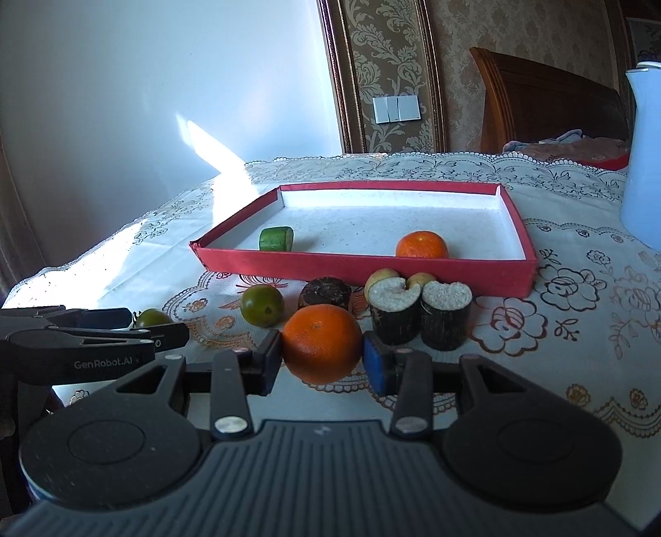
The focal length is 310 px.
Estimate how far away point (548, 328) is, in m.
0.171
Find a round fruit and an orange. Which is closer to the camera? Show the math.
Round fruit: at (262, 302), depth ≈ 22.4 cm
Orange: at (322, 336), depth ≈ 12.5 cm
Compare the depths: 12.5 < 22.4
Closer: orange
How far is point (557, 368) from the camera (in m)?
0.141
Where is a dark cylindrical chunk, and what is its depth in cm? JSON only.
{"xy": [446, 302], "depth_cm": 17.5}
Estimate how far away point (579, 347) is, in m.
0.147
